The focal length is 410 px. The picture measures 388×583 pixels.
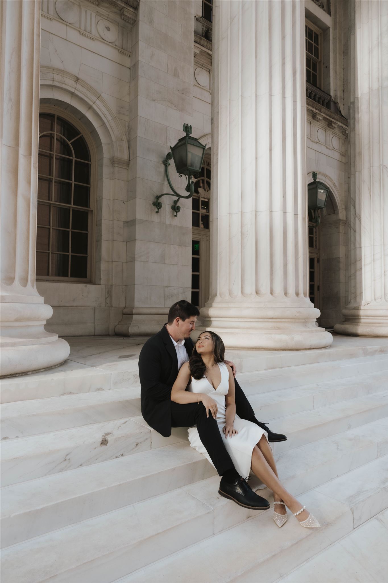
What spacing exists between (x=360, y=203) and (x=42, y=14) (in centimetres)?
848

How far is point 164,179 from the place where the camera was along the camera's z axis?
10234 millimetres

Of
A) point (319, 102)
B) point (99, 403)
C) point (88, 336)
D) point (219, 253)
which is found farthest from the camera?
point (319, 102)

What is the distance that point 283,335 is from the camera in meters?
6.27

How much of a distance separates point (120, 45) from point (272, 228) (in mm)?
6815

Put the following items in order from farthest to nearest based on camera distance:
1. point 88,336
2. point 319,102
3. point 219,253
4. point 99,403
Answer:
point 319,102 > point 88,336 > point 219,253 > point 99,403

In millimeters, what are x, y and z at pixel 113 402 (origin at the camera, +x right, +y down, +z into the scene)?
(-751, 1042, 3807)

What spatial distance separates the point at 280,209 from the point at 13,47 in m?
4.26

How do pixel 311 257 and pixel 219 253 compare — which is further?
pixel 311 257

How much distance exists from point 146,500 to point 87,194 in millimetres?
8145

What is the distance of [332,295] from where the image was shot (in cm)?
1756

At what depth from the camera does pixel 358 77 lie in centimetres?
1053

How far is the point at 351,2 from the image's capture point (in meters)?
10.7

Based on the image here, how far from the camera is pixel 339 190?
696 inches

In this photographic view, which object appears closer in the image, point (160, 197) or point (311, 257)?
point (160, 197)

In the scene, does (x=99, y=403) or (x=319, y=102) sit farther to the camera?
(x=319, y=102)

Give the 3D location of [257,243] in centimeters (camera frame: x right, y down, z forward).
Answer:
(104, -79, 670)

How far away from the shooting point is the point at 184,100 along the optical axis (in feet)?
35.6

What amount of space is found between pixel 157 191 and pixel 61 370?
659 centimetres

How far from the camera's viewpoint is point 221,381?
3650 millimetres

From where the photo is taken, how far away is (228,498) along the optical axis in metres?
3.09

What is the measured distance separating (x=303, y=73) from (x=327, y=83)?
11.9 meters

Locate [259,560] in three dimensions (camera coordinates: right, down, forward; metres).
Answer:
(0.43, 1.76, 2.65)
